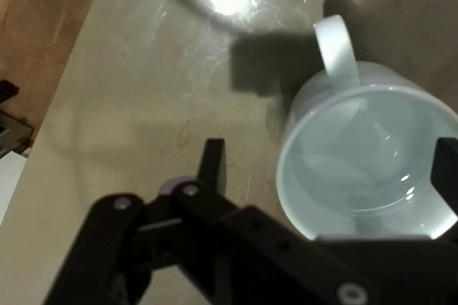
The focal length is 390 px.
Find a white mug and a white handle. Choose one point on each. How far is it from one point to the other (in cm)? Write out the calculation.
White mug: at (368, 123), depth ≈ 22.4 cm
White handle: at (333, 38), depth ≈ 16.7 cm
Offset across the image ≈ 4.9 cm
Depth offset = 22.4 - 16.7 = 5.7 cm
Straight-line distance = sqrt(offset across the image^2 + depth offset^2) = sqrt(4.9^2 + 5.7^2) = 7.5 cm
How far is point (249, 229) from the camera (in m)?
0.090
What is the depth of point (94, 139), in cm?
25.9
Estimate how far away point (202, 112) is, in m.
0.246
